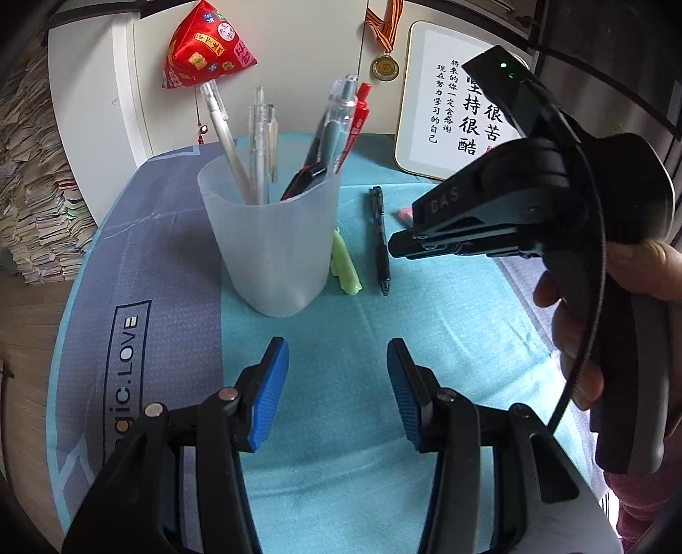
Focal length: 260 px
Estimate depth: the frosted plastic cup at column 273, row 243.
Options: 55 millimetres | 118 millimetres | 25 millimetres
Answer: 118 millimetres
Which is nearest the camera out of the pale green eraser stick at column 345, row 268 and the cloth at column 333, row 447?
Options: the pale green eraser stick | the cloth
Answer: the cloth
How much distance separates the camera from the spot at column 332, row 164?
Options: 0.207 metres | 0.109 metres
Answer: 0.109 metres
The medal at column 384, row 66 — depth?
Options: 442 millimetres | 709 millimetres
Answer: 442 millimetres
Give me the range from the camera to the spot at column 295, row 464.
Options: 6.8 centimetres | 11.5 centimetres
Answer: 11.5 centimetres
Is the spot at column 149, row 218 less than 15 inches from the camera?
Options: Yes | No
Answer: Yes
